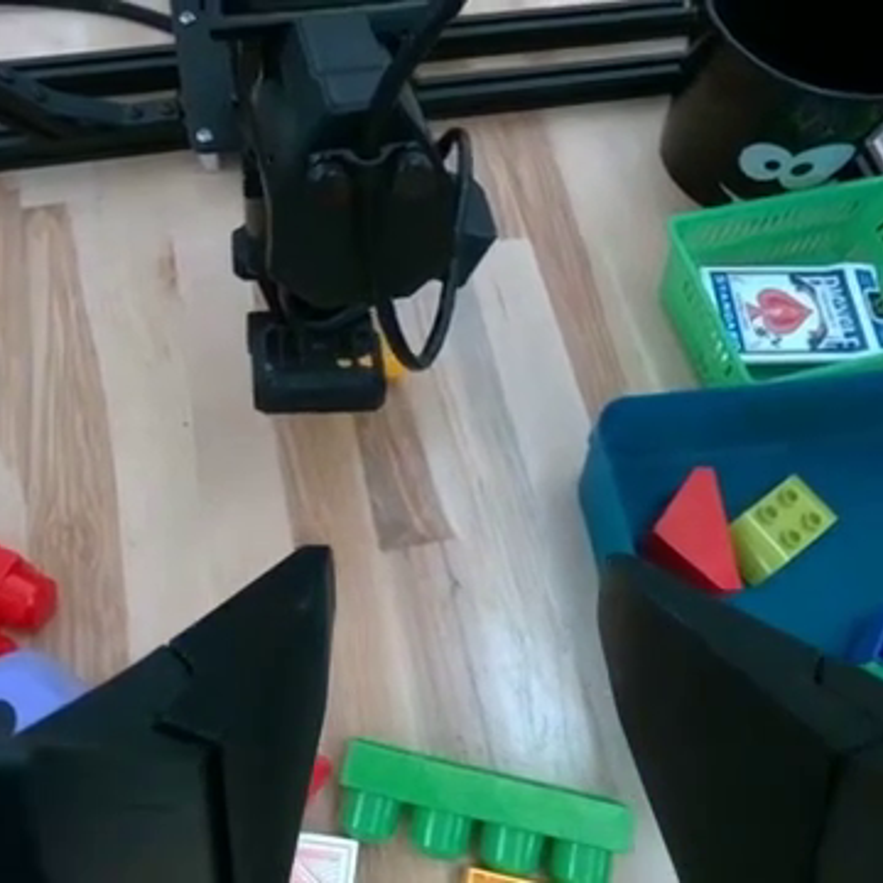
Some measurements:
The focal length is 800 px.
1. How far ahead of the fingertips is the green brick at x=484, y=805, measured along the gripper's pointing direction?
172 mm in the pointing direction.
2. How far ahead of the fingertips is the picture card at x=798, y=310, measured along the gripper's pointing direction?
368 mm in the pointing direction.
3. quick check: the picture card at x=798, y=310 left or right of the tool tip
I'm going with right.
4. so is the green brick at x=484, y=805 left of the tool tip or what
No
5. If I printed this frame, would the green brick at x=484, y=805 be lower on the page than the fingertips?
Yes.
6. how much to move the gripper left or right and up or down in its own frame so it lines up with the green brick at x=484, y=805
Move 29 mm right and 212 mm down.
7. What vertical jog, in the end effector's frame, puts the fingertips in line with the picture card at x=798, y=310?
Go 33 mm down.
